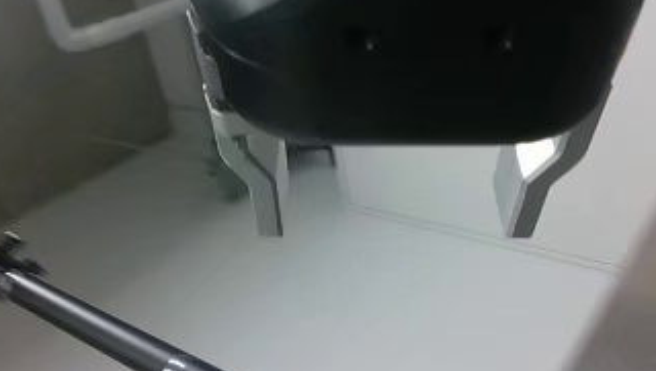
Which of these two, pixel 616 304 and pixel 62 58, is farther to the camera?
pixel 62 58

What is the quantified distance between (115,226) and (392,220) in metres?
0.928

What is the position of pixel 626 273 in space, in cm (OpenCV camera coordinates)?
(21.8, 6.4, 44.9)

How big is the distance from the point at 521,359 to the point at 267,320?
60.6 centimetres

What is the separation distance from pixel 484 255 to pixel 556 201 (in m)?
0.248

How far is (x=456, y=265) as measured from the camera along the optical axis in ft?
5.220

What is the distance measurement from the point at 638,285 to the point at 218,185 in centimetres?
188.4

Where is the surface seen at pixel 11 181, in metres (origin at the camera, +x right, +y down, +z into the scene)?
(-1.099, -0.014, 2.209)

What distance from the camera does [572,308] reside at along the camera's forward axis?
139.1 cm

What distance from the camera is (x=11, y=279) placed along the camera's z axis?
61.9cm

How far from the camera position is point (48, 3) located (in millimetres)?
1923

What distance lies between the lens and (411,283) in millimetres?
1558

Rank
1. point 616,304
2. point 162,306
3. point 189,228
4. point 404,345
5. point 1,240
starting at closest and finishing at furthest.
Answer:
point 616,304, point 1,240, point 404,345, point 162,306, point 189,228

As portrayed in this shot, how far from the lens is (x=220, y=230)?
1941mm

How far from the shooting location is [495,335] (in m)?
1.364

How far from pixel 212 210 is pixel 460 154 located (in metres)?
0.888

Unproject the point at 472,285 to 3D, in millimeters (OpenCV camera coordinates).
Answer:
(354, 246, 1514)

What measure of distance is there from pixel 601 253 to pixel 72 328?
124.2 cm

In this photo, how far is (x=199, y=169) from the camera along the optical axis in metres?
2.357

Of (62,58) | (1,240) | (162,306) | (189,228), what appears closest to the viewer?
(1,240)

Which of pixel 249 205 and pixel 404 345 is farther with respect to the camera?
pixel 249 205

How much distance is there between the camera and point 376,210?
72.76 inches

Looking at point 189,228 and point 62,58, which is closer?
point 189,228
